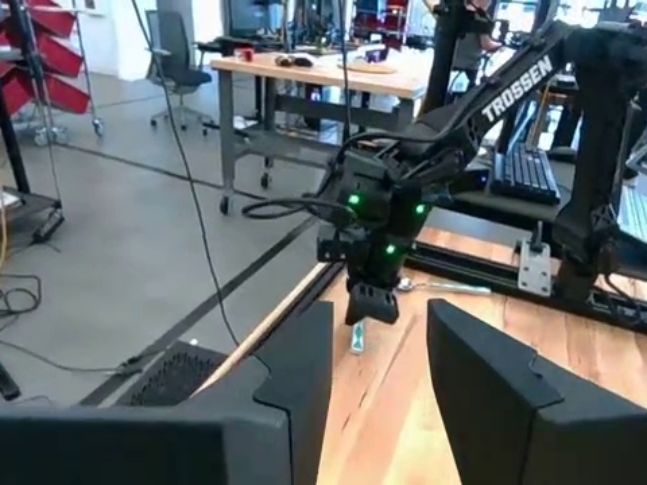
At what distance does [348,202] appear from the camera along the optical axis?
1.556ft

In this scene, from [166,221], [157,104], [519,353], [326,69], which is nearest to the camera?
[519,353]

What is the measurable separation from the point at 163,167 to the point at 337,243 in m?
3.747

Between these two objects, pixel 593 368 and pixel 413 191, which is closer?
pixel 413 191

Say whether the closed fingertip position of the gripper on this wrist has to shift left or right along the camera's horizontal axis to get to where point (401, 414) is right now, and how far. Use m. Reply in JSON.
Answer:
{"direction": "right", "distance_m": 0.073}

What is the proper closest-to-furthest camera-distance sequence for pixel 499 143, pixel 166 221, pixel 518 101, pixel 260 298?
pixel 518 101, pixel 499 143, pixel 260 298, pixel 166 221

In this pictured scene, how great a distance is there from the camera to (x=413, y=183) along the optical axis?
0.471 meters

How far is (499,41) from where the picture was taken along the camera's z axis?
1.032 meters

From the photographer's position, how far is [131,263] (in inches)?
101.51

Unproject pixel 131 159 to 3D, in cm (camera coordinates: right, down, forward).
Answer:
(-174.9, -75.6, 406.1)

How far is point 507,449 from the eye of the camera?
2.55 inches

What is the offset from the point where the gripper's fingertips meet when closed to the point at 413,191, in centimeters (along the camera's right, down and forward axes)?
(8.5, -7.6, 37.4)

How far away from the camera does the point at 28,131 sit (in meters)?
4.175

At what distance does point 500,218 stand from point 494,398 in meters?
0.994

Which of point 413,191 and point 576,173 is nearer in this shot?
point 413,191

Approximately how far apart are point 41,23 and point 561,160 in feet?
14.186

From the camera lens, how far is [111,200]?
10.817ft

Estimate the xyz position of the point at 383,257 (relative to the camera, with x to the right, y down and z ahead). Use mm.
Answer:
(72, 19, 523)

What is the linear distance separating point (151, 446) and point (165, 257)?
278.8cm

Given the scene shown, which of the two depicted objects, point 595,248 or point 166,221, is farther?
point 166,221

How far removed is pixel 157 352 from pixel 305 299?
153.7cm

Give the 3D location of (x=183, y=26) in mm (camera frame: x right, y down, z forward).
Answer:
(-1508, -2345, 4801)

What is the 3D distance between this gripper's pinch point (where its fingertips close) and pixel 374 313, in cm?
38.8

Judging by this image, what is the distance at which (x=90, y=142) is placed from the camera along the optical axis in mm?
4397

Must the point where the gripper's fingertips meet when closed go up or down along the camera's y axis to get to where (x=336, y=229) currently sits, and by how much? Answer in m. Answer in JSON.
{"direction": "up", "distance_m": 0.035}

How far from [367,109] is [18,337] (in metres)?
2.613

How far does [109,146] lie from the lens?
4.299m
